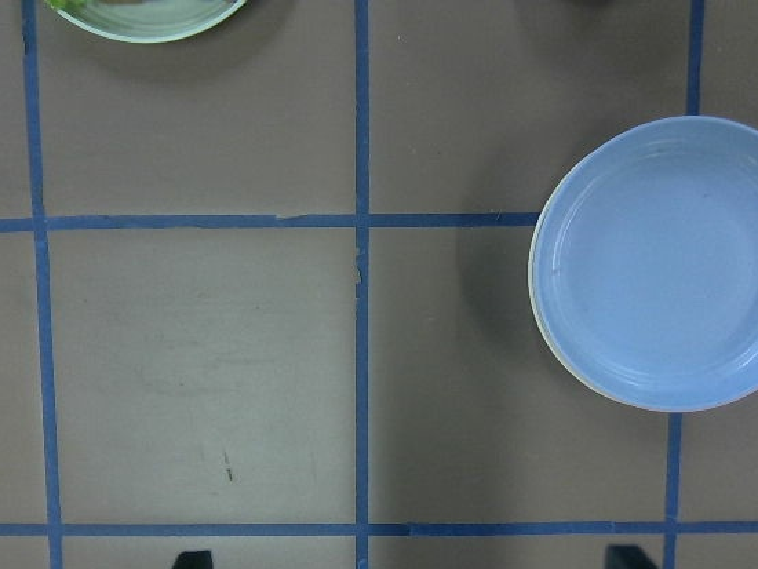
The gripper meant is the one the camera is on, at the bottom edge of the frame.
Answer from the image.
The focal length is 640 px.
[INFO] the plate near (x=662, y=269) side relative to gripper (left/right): right
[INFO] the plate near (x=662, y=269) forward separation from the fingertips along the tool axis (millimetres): 325
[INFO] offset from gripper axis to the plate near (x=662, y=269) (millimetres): 213 to the right; 69 up
